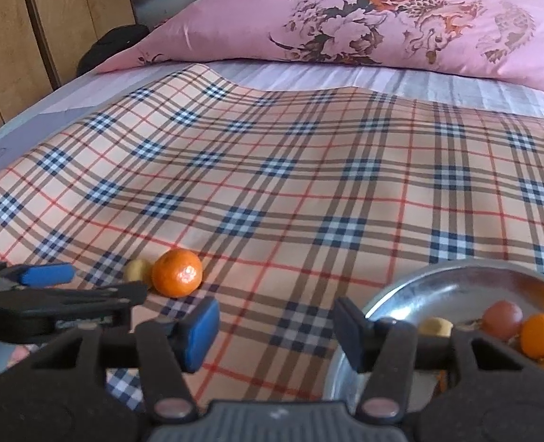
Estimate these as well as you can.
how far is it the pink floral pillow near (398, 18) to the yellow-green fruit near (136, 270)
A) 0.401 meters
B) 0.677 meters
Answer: B) 0.677 meters
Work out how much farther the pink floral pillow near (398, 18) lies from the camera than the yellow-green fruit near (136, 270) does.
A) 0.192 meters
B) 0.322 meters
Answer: B) 0.322 meters
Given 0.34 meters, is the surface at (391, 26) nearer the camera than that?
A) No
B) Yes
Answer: A) No
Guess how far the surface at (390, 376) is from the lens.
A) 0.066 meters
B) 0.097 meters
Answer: A) 0.066 meters
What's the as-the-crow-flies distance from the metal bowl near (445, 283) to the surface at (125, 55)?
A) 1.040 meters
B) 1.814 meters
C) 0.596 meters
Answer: A) 1.040 meters
